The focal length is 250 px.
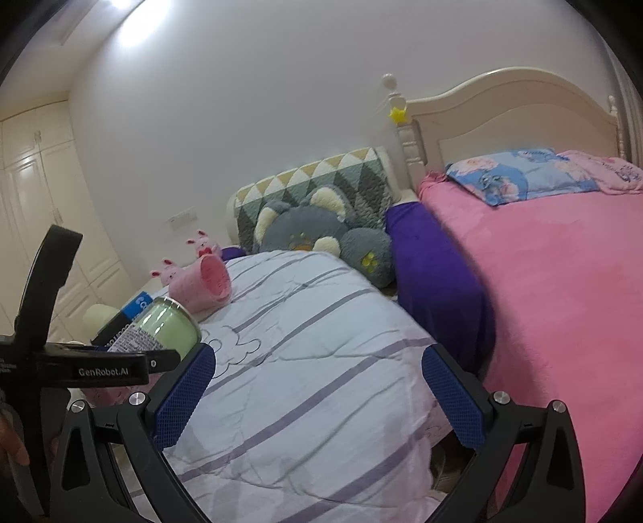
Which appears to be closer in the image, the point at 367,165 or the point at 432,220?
the point at 432,220

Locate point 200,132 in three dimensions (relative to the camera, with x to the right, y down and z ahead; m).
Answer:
(-0.604, -0.738, 1.028)

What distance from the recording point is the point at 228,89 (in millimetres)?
888

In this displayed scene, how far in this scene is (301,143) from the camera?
1.008m

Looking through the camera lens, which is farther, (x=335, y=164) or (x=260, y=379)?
(x=335, y=164)

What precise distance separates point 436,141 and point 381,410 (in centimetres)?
109.5

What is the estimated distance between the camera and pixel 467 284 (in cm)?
38.6

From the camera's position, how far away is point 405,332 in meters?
0.180

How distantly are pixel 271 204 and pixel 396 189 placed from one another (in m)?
0.480

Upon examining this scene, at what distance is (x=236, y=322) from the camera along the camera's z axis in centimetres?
24.9

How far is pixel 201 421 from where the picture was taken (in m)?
0.143

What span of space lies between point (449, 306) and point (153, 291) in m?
1.624

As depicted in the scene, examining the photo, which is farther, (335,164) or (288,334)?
(335,164)

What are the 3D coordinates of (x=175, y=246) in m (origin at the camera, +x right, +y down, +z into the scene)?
(-0.943, -0.195, 1.451)

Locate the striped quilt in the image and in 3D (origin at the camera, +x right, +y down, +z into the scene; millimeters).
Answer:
[305,362], at (-8, 62, 170)

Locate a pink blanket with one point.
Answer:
(563, 302)

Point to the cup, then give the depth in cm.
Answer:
(202, 288), 27.1 cm

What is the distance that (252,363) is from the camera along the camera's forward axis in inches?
7.32

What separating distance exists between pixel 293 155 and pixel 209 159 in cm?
45.8

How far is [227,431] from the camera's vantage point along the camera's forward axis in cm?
13.1
